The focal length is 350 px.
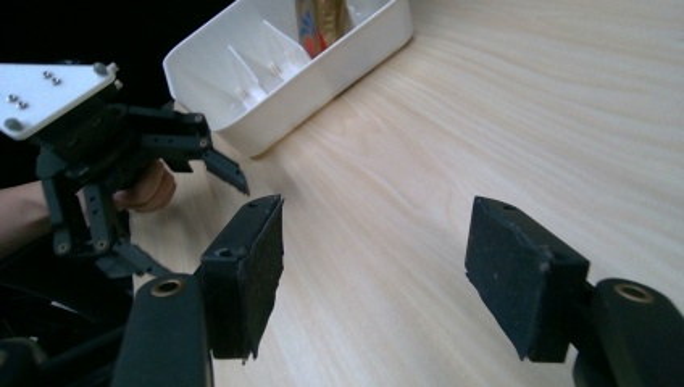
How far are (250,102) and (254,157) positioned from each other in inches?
3.84

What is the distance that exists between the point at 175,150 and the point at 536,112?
0.834 feet

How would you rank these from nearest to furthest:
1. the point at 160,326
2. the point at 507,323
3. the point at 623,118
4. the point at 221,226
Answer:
the point at 160,326
the point at 507,323
the point at 623,118
the point at 221,226

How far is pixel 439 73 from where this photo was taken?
303 millimetres

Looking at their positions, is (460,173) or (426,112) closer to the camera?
(460,173)

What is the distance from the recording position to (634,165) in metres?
0.19

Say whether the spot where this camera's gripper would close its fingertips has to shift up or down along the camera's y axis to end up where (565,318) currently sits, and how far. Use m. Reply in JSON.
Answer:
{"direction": "down", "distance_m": 0.019}

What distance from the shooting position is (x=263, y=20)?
39.5 centimetres

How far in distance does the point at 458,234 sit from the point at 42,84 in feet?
0.85

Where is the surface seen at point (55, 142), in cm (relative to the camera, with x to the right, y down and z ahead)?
(-17.8, -3.2, 21.7)

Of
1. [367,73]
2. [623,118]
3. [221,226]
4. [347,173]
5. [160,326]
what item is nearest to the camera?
[160,326]

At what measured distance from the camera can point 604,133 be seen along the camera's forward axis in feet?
0.67

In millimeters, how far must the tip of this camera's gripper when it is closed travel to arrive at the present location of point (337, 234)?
141

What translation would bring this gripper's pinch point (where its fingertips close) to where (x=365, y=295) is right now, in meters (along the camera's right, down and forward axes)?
(0.006, 0.056, 0.102)

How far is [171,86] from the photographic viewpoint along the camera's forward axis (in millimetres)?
316

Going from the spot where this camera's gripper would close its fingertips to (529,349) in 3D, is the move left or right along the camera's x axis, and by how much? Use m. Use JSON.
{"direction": "right", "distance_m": 0.031}

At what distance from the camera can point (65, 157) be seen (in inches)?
8.97

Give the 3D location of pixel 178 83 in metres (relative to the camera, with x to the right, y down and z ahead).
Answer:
(-0.162, -0.109, 0.346)

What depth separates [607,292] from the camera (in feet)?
0.21

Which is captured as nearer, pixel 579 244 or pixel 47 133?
pixel 579 244

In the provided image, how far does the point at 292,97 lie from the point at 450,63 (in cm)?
14.3

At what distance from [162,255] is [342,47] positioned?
256 millimetres

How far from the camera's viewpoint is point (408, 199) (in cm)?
24.1

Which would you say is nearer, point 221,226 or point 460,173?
point 460,173

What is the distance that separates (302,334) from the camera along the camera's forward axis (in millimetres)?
217

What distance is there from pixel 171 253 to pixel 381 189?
20.9cm

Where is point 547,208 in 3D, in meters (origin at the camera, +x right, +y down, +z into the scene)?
(0.115, 0.009, 0.195)
